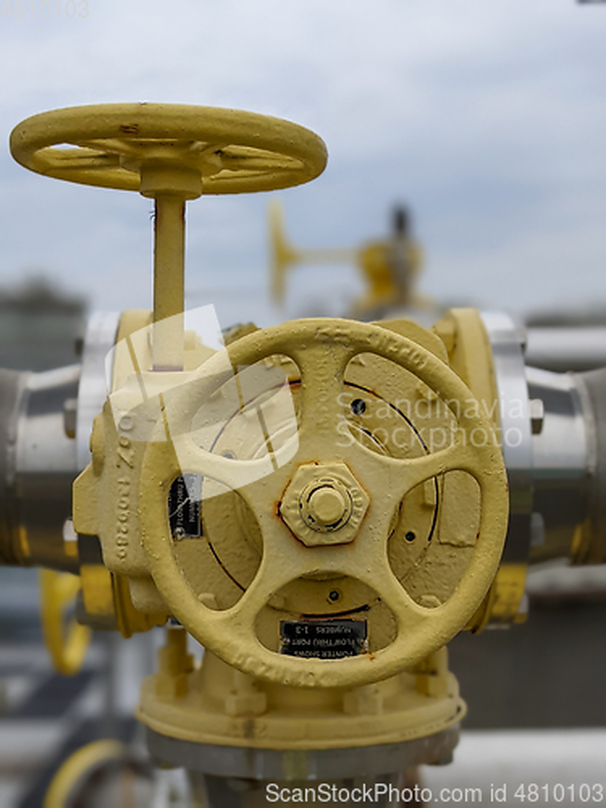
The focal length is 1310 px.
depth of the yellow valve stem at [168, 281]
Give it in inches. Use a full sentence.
In camera coordinates, the yellow valve stem at [168, 281] has a depth of 32.3 in.
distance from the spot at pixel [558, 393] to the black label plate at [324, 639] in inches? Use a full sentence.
The 3D distance between the spot at pixel [558, 393] and the black label plate at [324, 639] comes to 10.8 in.
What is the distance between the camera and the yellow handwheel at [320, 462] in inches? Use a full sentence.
From the lens, the yellow handwheel at [320, 462] is about 29.5 in away.
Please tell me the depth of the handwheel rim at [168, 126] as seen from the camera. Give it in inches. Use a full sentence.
From the viewpoint of this photo, the handwheel rim at [168, 126] is 29.4 in away.
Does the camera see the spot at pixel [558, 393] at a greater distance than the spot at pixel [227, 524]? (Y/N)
Y
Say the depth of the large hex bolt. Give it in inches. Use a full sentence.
The large hex bolt is at a depth of 28.8 in.
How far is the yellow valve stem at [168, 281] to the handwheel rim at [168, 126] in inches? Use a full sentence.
distance from the yellow valve stem at [168, 281] to the handwheel rim at [168, 126] is roughly 4.3 in
